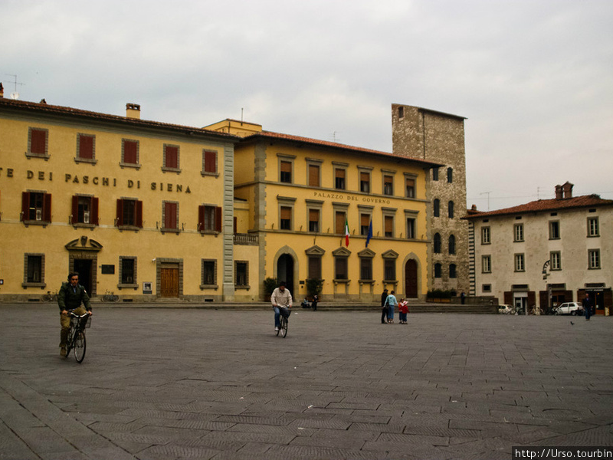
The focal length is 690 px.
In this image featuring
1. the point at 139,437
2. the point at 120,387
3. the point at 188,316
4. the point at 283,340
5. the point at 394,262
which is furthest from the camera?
the point at 394,262

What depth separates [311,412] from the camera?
7596 millimetres

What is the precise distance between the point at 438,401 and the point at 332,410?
146 cm

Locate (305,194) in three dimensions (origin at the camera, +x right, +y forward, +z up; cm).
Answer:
(-8, 4788, 246)

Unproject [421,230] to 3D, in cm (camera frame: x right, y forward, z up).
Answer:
(906, 5468, -3)

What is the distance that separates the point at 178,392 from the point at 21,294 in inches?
1169

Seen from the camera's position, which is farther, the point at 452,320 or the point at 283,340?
the point at 452,320

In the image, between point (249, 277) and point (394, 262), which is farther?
point (394, 262)

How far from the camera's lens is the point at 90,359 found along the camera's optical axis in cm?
1239

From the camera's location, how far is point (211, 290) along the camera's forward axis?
138 ft

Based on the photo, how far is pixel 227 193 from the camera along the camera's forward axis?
1699 inches

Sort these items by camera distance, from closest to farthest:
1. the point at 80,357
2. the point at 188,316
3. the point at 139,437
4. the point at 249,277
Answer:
the point at 139,437 < the point at 80,357 < the point at 188,316 < the point at 249,277

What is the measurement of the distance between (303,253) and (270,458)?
41.7 meters

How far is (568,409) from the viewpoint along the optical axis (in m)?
7.96

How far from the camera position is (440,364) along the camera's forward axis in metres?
12.3

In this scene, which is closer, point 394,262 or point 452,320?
point 452,320

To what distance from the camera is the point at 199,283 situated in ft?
136

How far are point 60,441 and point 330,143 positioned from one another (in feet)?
144

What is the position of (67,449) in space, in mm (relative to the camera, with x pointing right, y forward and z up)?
(-2050, 5900, -1879)

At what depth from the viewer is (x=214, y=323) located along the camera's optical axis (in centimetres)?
2416

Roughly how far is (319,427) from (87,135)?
34.3 m

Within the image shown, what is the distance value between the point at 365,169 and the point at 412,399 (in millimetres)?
43451

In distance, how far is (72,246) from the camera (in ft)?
122
